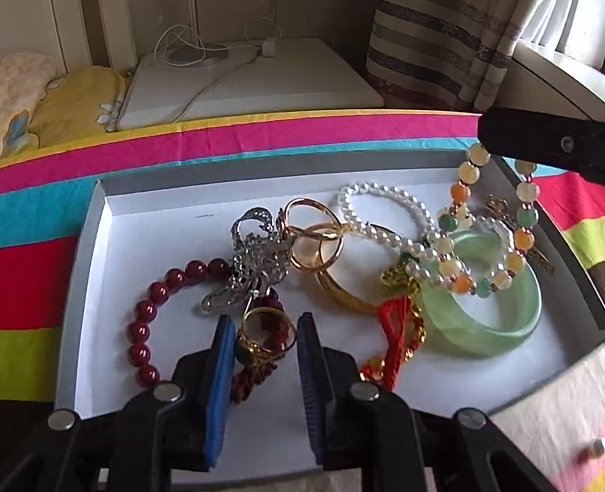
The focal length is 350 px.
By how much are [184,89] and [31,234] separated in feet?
1.75

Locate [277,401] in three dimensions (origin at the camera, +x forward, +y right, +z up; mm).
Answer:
(144, -10, -68)

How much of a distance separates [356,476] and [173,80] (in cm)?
75.2

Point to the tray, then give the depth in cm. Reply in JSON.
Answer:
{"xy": [96, 264], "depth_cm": 16.8}

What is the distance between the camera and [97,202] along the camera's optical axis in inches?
7.00

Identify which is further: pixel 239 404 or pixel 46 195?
pixel 46 195

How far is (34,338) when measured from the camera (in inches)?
5.74

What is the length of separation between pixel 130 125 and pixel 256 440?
0.59 m

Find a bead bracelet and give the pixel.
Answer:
[491, 229]

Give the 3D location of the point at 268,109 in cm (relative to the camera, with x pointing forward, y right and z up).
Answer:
(61.3, -5.9, 25.1)

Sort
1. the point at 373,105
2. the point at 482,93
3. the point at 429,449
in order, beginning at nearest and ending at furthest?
the point at 429,449
the point at 482,93
the point at 373,105

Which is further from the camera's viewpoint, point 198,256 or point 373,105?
point 373,105

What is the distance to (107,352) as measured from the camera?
5.74 inches

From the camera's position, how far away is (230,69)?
2.281 ft

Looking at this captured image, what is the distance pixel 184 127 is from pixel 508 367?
29.5 centimetres

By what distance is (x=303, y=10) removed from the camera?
0.82 meters

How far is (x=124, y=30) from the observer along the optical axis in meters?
0.68

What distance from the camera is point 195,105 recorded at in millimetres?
580

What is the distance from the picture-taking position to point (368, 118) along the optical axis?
30.8 cm

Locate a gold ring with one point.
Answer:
(265, 335)
